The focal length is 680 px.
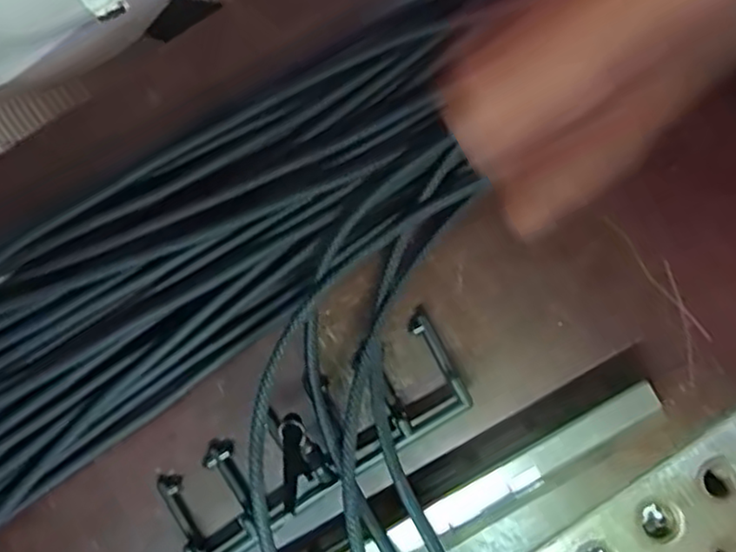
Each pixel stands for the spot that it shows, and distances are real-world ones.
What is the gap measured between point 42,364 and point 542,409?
17.4 cm

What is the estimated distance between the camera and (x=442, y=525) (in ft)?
0.706

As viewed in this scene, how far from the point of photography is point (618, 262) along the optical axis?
0.239m

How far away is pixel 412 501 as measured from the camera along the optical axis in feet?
0.695

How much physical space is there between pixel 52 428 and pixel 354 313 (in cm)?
11.1

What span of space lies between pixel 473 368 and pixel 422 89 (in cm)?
9.9

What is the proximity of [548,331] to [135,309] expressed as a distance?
0.479 feet

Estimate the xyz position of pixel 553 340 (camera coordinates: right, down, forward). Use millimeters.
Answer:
(65, 23, 237)

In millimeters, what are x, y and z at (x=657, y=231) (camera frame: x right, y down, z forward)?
(103, -16, 238)

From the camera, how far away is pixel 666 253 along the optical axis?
0.776 ft

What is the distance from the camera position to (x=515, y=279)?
9.54 inches

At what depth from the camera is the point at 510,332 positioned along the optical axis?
9.41 inches

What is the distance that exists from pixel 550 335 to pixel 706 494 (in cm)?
7.4

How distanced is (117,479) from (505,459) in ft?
0.448

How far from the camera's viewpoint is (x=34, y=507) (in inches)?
9.68

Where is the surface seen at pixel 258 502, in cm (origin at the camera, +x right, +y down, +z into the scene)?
(-3.3, 6.8, 20.6)

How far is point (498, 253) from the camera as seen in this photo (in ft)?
0.802

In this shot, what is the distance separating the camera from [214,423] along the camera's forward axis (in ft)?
0.800
